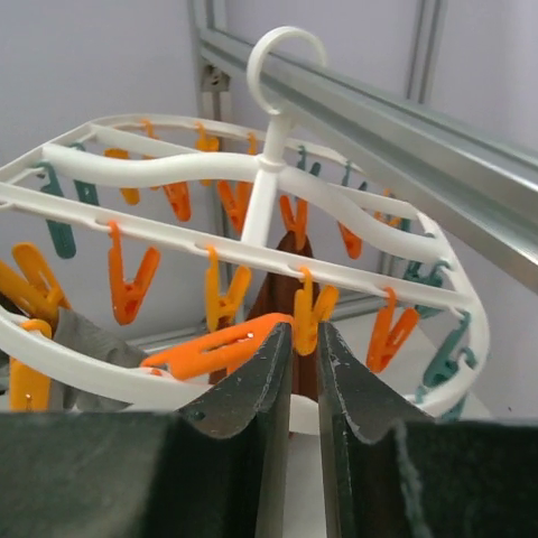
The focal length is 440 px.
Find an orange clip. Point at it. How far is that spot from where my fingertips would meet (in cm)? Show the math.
Where the fingertips would meet: pixel (304, 332), depth ≈ 14.9 cm
Orange clip: pixel (387, 341), depth ≈ 31.7 cm
Ahead = object depth - fingertip depth = 31.7 - 14.9 = 16.8 cm
Right of the fingertips ≈ 5.5 cm
Down from the fingertips ≈ 2.9 cm
Total distance = √(ahead² + right² + down²) = √(16.8² + 5.5² + 2.9²) = 17.9 cm
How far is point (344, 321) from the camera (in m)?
0.815
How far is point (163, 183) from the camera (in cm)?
32.7
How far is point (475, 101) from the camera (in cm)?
58.5
